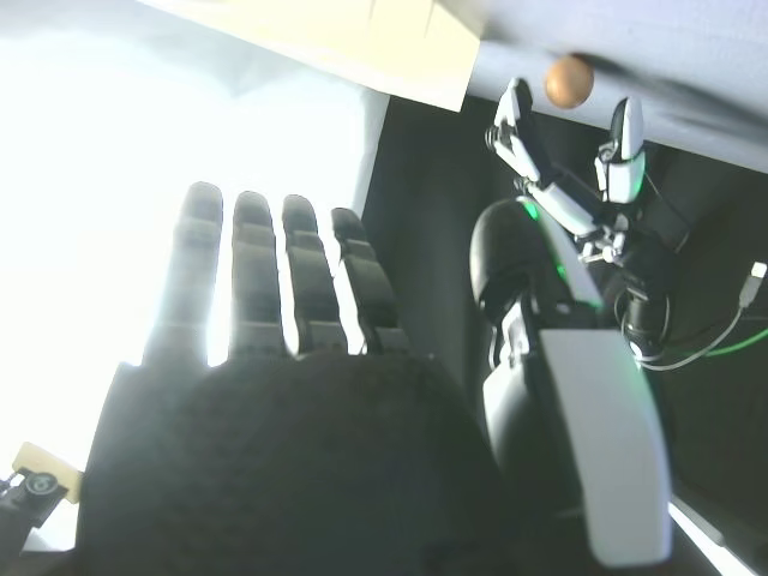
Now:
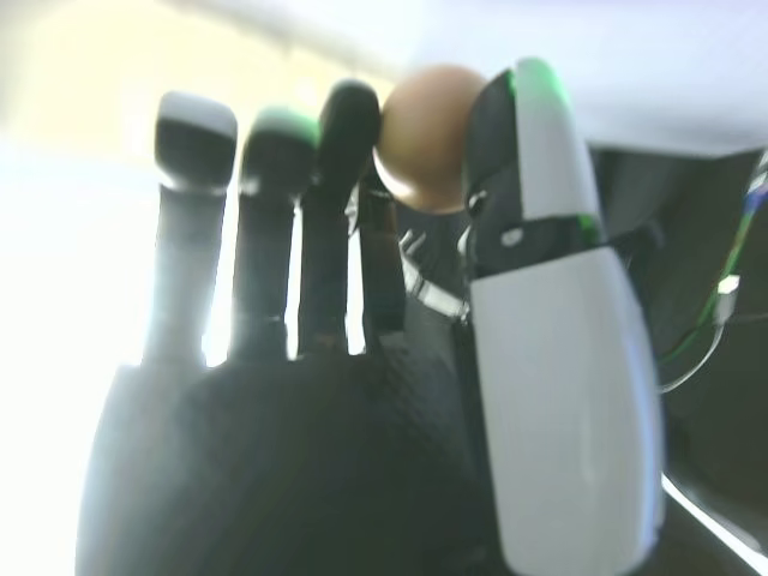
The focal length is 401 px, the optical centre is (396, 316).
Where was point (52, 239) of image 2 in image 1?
[120, 134]
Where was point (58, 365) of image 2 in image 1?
[101, 252]
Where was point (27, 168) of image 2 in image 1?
[112, 63]
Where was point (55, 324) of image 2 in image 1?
[107, 213]
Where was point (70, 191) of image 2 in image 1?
[144, 93]
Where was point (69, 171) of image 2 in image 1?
[147, 74]
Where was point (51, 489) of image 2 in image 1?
[71, 365]
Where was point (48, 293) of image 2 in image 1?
[106, 183]
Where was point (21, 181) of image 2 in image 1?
[104, 74]
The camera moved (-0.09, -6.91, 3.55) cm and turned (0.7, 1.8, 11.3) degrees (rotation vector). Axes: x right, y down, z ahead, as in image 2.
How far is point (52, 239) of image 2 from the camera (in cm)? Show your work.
Same point in image 1: (120, 134)
Lens distortion: too large to triangulate
Depth by eye ≈ 51.5 cm
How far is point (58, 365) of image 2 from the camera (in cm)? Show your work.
Same point in image 1: (101, 252)
Lens distortion: too large to triangulate
Depth by eye ≈ 55.5 cm
